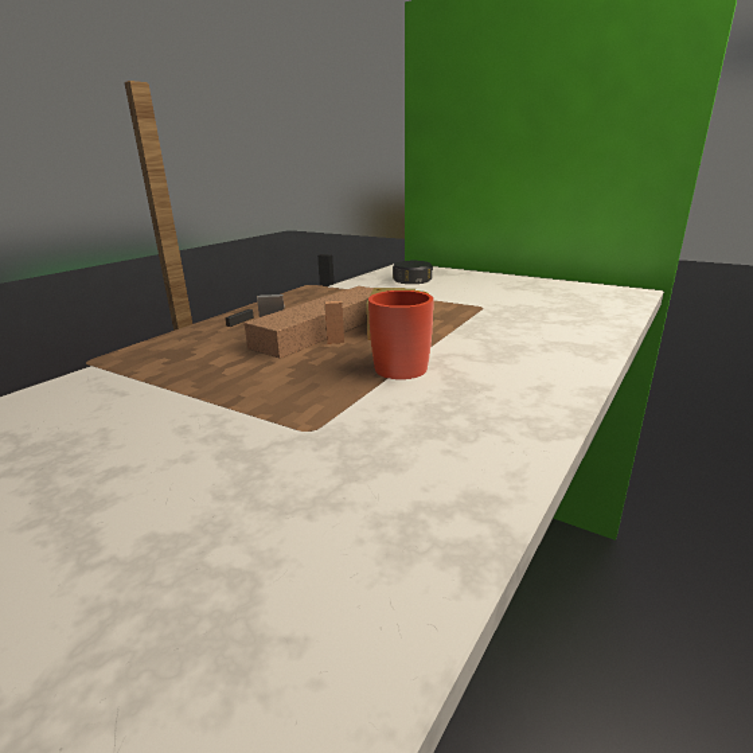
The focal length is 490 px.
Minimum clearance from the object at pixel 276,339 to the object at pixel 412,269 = 187 millimetres
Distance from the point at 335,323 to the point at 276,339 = 92 millimetres
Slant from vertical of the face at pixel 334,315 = 0 degrees
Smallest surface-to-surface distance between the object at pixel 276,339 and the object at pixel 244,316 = 103 millimetres
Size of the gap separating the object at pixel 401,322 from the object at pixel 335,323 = 52 millimetres
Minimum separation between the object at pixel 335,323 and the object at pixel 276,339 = 10 millimetres
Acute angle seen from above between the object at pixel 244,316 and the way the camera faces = 31 degrees
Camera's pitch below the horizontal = 24 degrees
